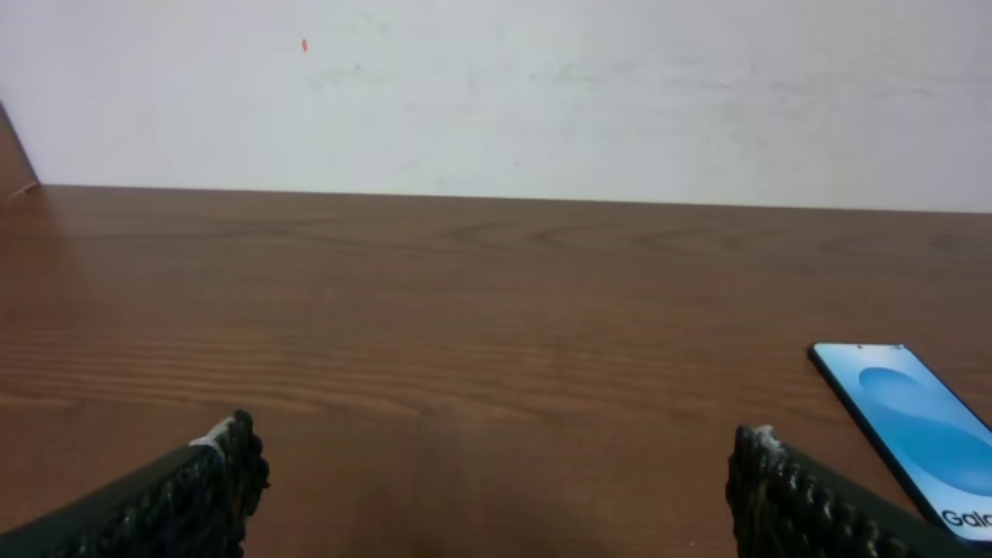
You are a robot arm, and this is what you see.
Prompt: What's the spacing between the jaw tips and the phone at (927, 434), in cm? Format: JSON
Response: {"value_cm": 34.3}

